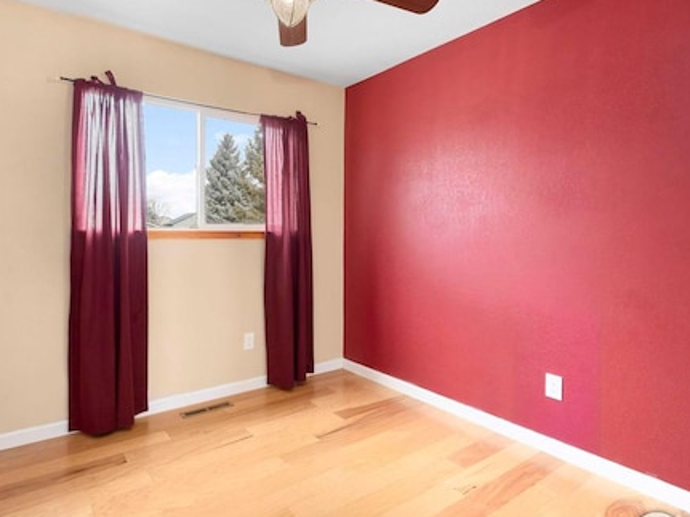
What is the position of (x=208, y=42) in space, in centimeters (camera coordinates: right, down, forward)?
(-87, -137, 251)

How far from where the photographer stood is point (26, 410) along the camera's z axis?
2.08 m

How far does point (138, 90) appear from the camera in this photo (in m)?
2.35

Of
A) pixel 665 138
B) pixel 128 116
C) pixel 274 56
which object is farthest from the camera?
pixel 274 56

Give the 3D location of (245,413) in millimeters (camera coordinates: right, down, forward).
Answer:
(-641, 986, 2564)

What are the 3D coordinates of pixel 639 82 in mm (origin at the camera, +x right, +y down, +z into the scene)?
(1290, -780, 1893)

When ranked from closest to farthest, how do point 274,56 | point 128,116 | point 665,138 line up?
1. point 665,138
2. point 128,116
3. point 274,56

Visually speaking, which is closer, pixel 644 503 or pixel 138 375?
pixel 644 503

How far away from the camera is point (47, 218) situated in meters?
2.11

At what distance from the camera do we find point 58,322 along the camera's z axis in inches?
84.9

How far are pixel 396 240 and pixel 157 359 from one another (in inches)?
71.5

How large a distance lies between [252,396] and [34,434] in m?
1.26

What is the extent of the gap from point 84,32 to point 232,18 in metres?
0.85

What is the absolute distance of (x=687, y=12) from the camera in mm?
1763

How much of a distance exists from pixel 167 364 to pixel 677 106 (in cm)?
296

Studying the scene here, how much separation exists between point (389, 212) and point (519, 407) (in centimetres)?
151

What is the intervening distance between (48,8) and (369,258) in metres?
2.54

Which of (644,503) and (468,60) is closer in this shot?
(644,503)

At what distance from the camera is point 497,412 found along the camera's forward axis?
8.10 ft

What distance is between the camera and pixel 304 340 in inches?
121

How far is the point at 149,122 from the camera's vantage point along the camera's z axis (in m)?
2.51

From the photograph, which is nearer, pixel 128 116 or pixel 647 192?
pixel 647 192

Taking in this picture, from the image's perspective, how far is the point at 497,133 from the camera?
2405 millimetres
